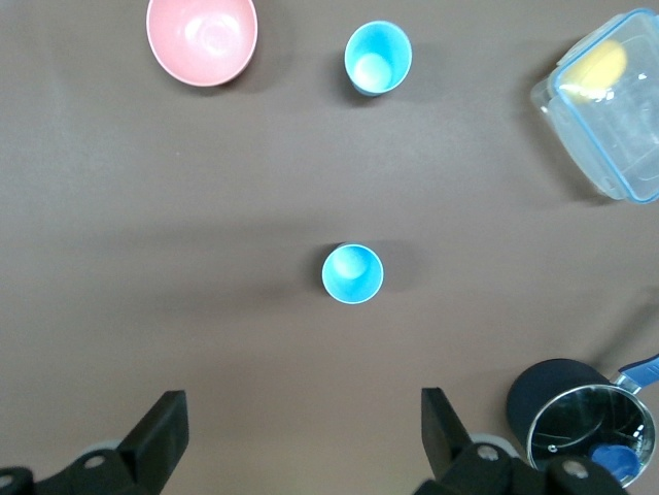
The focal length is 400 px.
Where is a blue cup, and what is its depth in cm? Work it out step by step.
Pixel: (353, 272)
Edge pixels: (322, 273), (383, 273)
Apparent span = 383 - 322 = 61 px
Actual span: about 8.3 cm
Distance from the camera = focal length * actual span / apparent span = 400 * 8.3 / 61 = 54.4 cm
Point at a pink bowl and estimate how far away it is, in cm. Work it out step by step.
Pixel: (202, 40)
Edge pixels: (149, 43), (255, 43)
Apparent span = 255 - 149 = 106 px
Actual span: about 12.8 cm
Distance from the camera = focal length * actual span / apparent span = 400 * 12.8 / 106 = 48.3 cm
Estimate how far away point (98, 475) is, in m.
0.098
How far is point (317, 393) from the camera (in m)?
0.620
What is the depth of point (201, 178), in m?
0.558
